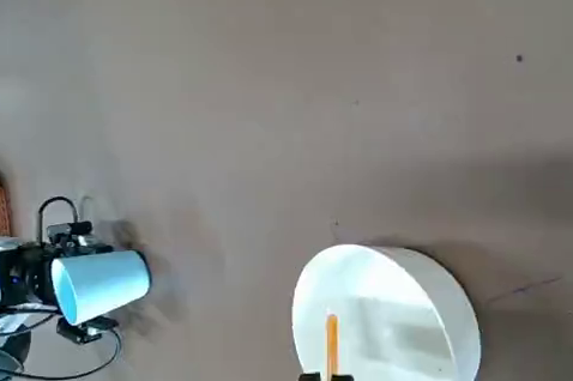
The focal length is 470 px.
Quick one: the brush at 332,351 or the blue cup at 98,285, which is farther out from the camera? Tell me briefly.

the blue cup

Along its longest axis, how long is the blue cup at 98,285? (in inches) No need to be exact. Tell me briefly.

Around 4 inches, longest side.

What distance is there between the plate at 385,338 and the brush at 332,351? (in inches) No need to be exact. Answer in a sentence.

I get 4 inches.

